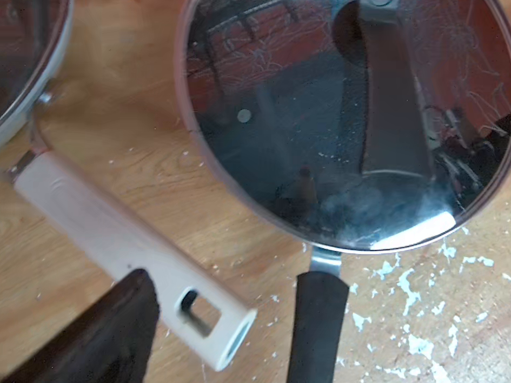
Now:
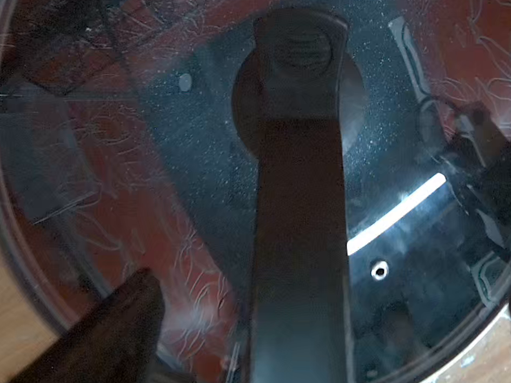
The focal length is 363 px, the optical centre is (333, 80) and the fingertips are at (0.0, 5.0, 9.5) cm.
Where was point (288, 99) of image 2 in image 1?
[372, 13]
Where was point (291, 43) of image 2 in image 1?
out of view
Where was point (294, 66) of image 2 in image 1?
out of view
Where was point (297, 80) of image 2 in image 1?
[376, 4]
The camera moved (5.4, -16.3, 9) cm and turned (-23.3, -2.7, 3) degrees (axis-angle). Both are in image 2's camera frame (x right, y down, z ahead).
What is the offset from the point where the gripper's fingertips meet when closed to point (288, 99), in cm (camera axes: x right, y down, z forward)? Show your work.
Same point in image 1: (372, 13)
Lens distortion: small
With the camera's turn undone = (372, 13) rotated by (23.3, 2.7, -3) degrees = (390, -167)
Shift in y = -167 - 99 = -266 px
Pixels from centre = -167 - 80 = -247 px
Depth = (focal length * move down - pixels from centre * move ahead) / shift = (363 * (-16.3) - (-247) * 9) / (-266) = (-5916.9 - (-2223)) / (-266) = -3693.9 / (-266) = 13.9 cm
Right of the camera = (x - centre x) * depth / focal length = (288 - 333) * 13.9 / 363 = -1.7 cm
Down from the camera = (y - centre y) * depth / focal length = (99 - 80) * 13.9 / 363 = 0.7 cm
Offset = (right, down, depth) - fingertips = (-1.7, 0.7, 13.9) - (0.0, 5.0, 9.5) = (-1.7, -4.3, 4.4) cm
Between the fingers? no
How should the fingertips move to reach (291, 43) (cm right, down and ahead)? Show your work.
Same point in image 1: out of view, so can't triangulate
Estimated depth: about 13.2 cm
Right of the camera = (x - centre x) * depth / focal length = (291 - 333) * 13.2 / 363 = -1.5 cm
Down from the camera = (y - centre y) * depth / focal length = (43 - 80) * 13.2 / 363 = -1.3 cm
Offset = (right, down, depth) - fingertips = (-1.5, -1.3, 13.2) - (0.0, 5.0, 9.5) = (-1.5, -6.3, 3.7) cm
Between the fingers? no
